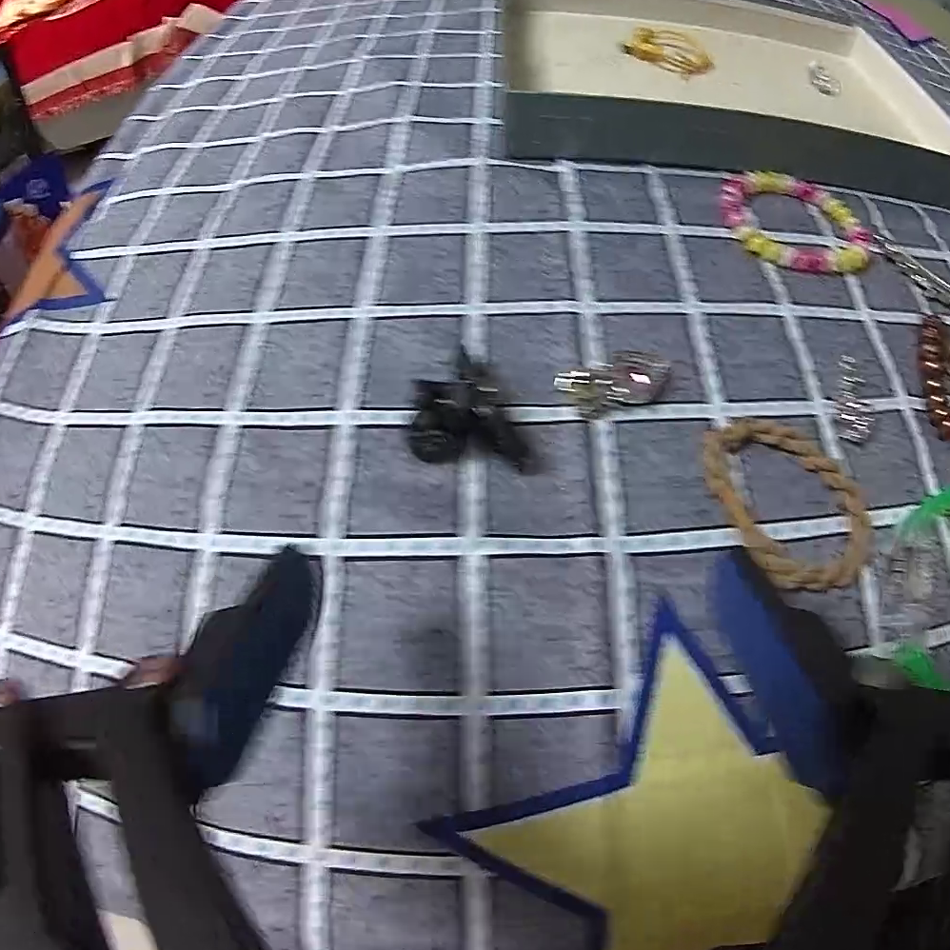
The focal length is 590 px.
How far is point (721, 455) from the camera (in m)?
0.174
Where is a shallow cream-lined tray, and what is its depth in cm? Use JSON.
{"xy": [801, 93], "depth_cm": 31.5}
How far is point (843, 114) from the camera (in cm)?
30.5
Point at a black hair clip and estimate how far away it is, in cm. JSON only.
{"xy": [457, 411], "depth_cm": 16.6}
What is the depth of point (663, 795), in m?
0.120
